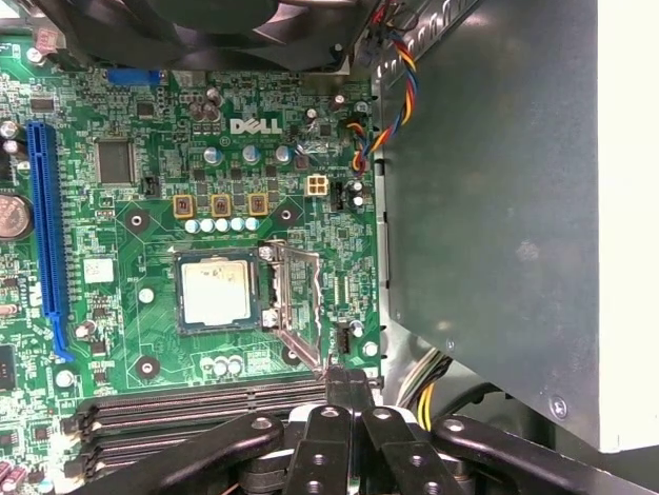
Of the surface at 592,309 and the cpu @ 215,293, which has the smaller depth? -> The surface at 592,309.
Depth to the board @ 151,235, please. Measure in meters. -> ~0.210 m.
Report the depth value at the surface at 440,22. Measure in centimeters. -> ~16.4 cm.
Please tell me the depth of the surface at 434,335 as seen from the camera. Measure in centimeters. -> ~18.6 cm.
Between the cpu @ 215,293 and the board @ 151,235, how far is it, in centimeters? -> ~4.4 cm.
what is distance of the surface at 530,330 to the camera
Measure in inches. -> ~4.8 in.
